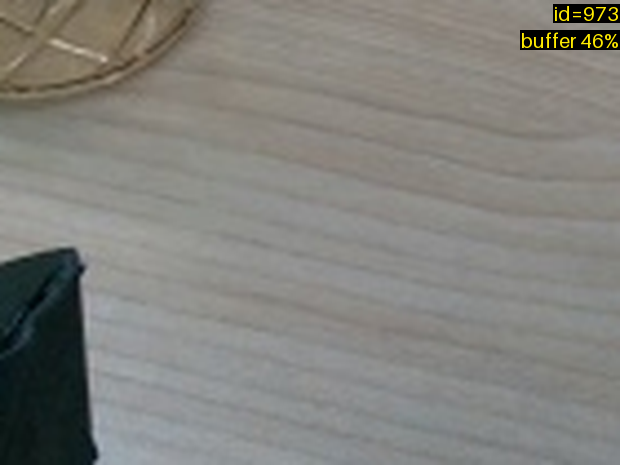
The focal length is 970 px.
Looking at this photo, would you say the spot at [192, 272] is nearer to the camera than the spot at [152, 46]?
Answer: Yes.
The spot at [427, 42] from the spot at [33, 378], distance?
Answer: My estimate is 13.8cm.
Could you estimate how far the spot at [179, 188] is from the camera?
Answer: 18.1cm or so.
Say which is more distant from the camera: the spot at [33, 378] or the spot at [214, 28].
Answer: The spot at [214, 28] is the more distant one.
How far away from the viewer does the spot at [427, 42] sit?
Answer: 20.1cm from the camera.
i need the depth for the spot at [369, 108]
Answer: About 19.1cm.
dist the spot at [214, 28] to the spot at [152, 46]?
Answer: Approximately 1.5cm.
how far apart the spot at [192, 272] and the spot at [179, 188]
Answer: Estimated: 1.9cm.
